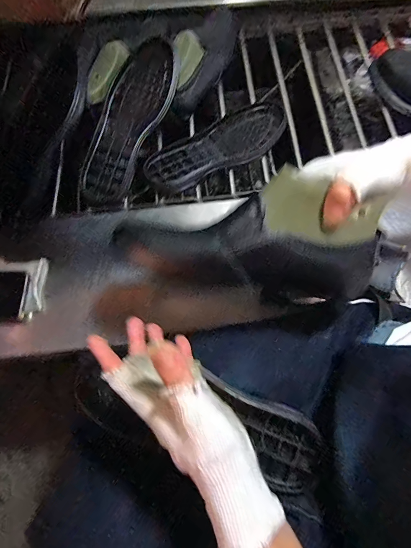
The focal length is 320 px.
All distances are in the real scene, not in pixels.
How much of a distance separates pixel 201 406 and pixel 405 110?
68.1 centimetres

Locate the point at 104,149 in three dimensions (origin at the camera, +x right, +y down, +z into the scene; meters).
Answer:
(-0.178, -0.220, 0.567)

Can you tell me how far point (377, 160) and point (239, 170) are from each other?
289mm

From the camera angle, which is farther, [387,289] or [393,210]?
[393,210]

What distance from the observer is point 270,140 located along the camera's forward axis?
0.61 m

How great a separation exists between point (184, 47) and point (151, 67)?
0.248ft

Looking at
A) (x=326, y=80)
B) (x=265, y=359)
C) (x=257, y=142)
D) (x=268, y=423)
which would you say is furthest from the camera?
(x=326, y=80)

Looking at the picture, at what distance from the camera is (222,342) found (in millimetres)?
434

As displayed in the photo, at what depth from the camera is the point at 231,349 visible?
428 millimetres

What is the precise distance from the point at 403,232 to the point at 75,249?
1.734ft

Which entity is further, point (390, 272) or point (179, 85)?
point (179, 85)

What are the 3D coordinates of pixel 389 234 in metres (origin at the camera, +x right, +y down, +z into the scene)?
(0.298, -0.064, 0.522)

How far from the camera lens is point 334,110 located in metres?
0.77

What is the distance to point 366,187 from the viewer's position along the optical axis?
0.31 meters

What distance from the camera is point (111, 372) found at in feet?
0.94

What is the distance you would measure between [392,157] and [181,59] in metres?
0.42

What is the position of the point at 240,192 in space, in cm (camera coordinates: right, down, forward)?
(6.4, -14.8, 58.3)

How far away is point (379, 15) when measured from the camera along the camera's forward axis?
2.348 feet

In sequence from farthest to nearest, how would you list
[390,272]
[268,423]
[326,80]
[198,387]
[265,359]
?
[326,80], [390,272], [265,359], [268,423], [198,387]

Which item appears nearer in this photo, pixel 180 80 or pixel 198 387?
pixel 198 387

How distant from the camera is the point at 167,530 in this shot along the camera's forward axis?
0.40 meters

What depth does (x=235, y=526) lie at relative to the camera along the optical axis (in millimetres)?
238

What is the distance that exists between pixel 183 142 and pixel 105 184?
0.17 meters
